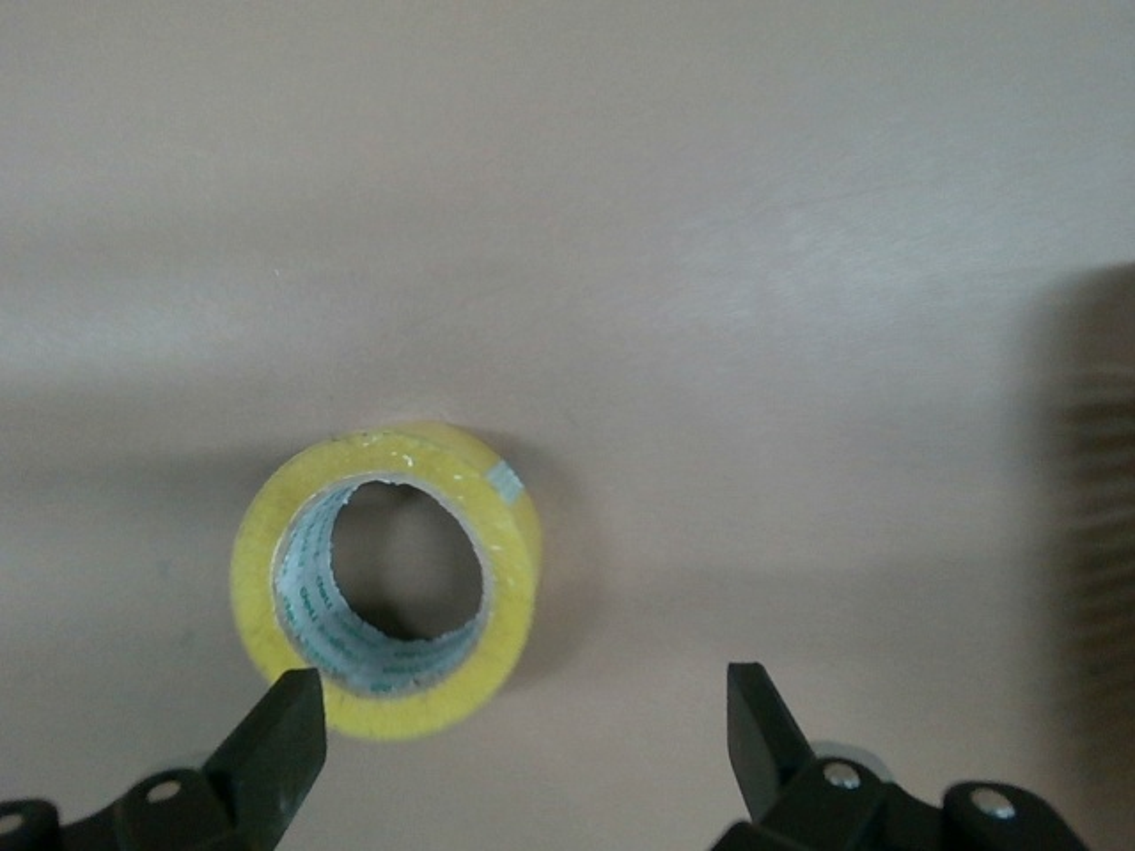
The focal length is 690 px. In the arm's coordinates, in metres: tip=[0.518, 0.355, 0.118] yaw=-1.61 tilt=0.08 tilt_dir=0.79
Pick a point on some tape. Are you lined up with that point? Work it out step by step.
Tape: pixel (387, 687)
Spot straight below the gripper: (558, 559)
Gap right in the image: about -0.058 m
Gap up in the image: about -0.034 m
Image right, in the arm's axes = (cos(yaw), sin(yaw)) = (cos(-1.61), sin(-1.61)) = (-0.039, -0.999)
Image up, in the arm's axes = (-sin(yaw), cos(yaw)) = (0.999, -0.039)
Move = gap right * image right + gap up * image up = -0.058 * (-0.039, -0.999) + (-0.034) * (0.999, -0.039) = (-0.032, 0.059) m
Goal = tip + move = (0.518, 0.355) + (-0.032, 0.059) = (0.486, 0.414) m
Length of the move = sqrt((-0.032)^2 + 0.059^2) = 0.067 m
Lined up (within 0.02 m)? 0.067 >= 0.02, so no
